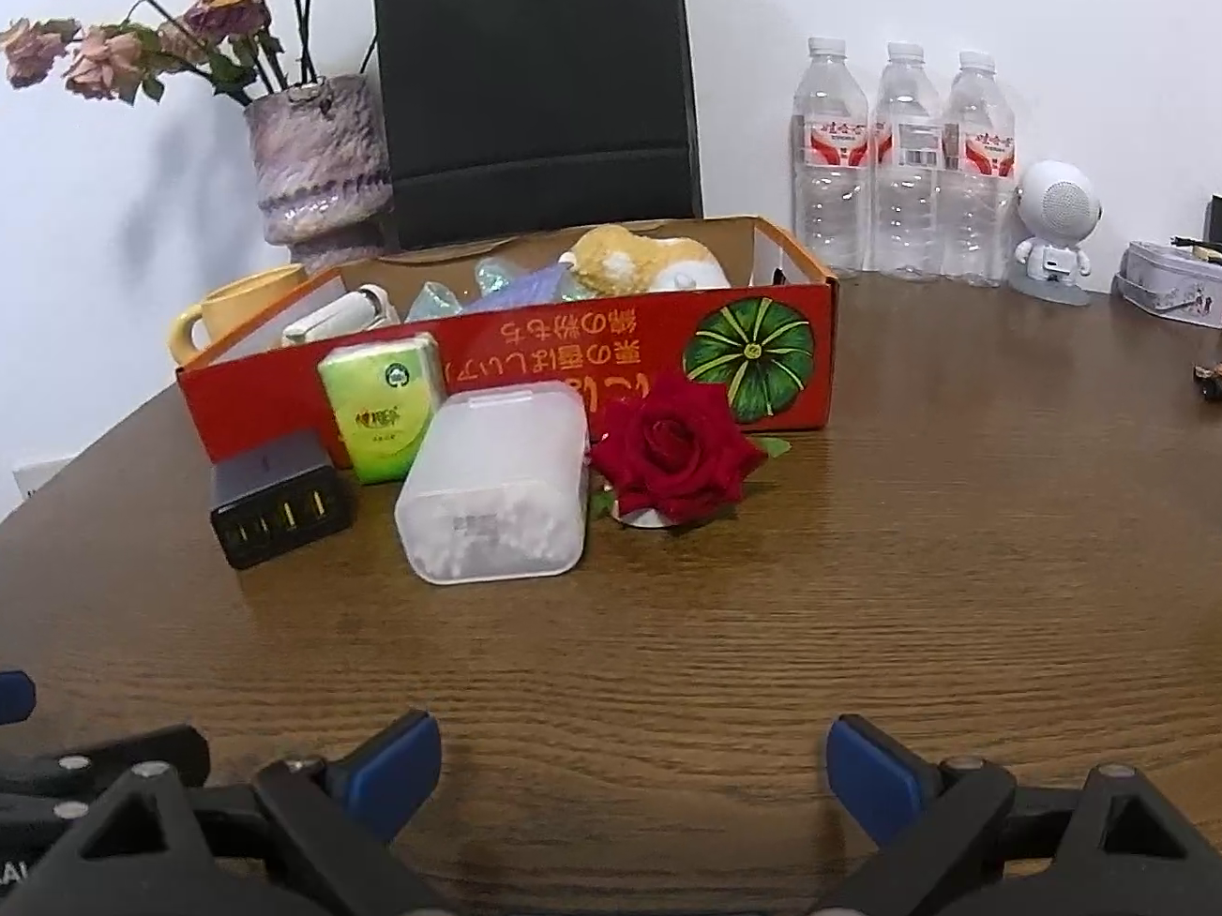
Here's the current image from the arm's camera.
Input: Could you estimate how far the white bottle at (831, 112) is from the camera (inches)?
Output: Depth: 19.2in.
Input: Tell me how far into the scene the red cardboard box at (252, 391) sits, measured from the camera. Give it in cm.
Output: 29.9cm from the camera.
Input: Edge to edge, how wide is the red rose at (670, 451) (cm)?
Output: I'd say 5.0cm.
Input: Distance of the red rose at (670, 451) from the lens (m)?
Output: 0.241m or so.
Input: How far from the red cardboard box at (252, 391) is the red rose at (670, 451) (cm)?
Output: Estimated: 21.3cm.
